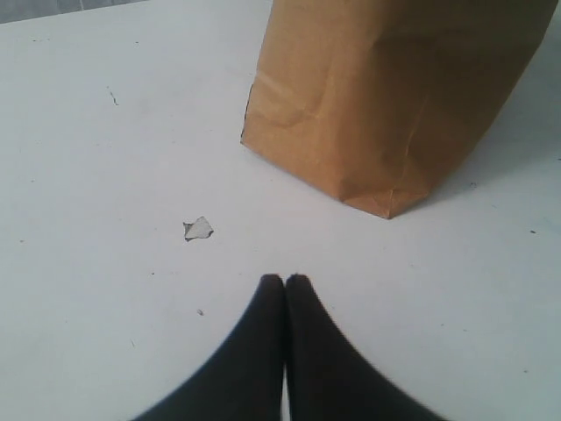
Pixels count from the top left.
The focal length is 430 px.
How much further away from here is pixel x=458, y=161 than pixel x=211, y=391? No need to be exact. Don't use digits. Twenty-seven centimetres.
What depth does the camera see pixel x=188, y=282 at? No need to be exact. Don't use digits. Twenty-seven centimetres.
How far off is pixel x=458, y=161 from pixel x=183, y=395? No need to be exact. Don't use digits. Thirty-one centimetres.
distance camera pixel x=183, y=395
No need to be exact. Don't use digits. Seven centimetres.
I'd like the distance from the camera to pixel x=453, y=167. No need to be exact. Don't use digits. Thirty-three centimetres.
